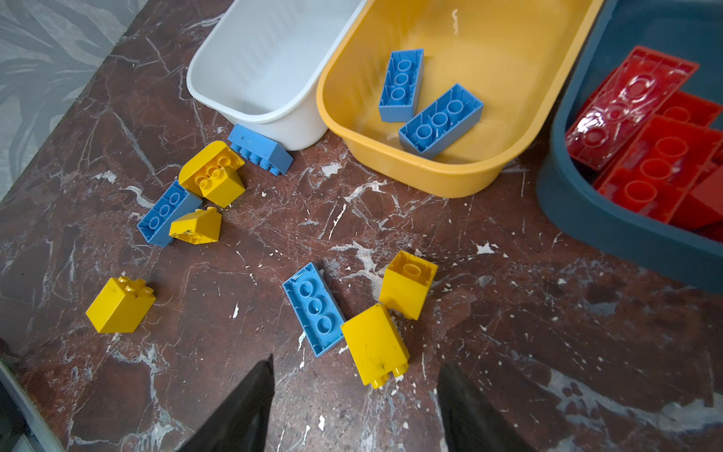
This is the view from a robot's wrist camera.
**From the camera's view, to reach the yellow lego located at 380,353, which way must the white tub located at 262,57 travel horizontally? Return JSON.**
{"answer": "right"}

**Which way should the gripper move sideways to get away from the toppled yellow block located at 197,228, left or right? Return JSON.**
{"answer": "right"}

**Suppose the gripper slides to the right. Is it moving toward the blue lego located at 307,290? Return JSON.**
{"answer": false}

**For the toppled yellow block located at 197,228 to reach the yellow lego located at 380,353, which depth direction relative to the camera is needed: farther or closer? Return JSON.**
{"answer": "closer"}

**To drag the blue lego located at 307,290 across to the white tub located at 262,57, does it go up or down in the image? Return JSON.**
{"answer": "up"}

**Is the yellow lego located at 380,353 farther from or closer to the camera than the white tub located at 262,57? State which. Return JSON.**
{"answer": "closer"}

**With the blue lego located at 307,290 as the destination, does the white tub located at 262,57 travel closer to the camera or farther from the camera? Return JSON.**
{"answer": "closer"}

